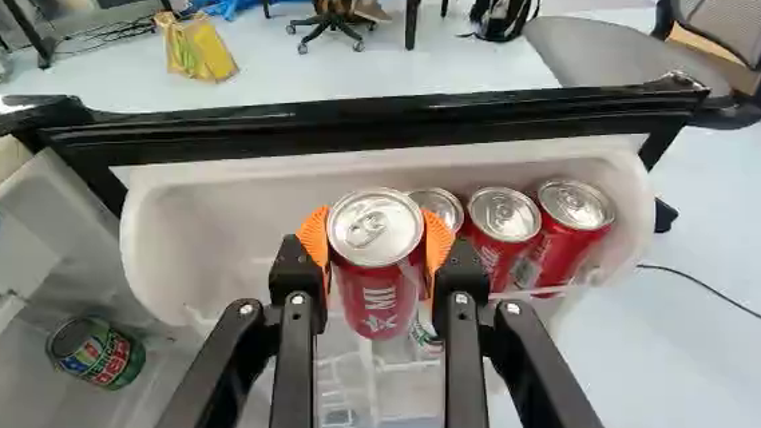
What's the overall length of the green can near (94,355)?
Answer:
12.0 cm
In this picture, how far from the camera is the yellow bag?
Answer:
178.9 cm
